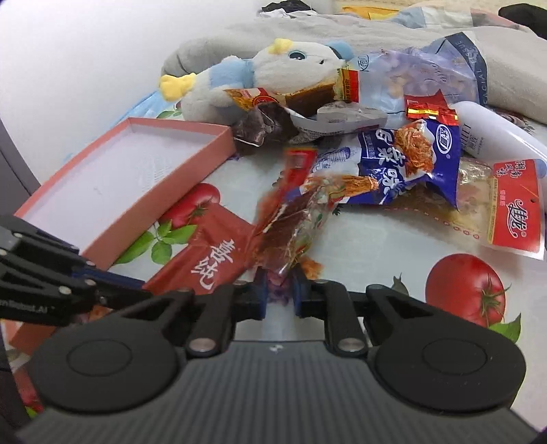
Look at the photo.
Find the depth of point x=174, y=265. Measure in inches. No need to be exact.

Roughly 7 inches.

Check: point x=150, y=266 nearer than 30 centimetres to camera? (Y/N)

Y

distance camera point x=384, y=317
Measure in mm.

Close to 68 millimetres.

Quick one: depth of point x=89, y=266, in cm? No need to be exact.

About 14 centimetres.

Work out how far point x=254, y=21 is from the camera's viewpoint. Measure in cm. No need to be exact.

Somewhere near 56 centimetres.

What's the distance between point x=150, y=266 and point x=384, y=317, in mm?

Close to 192 millimetres.

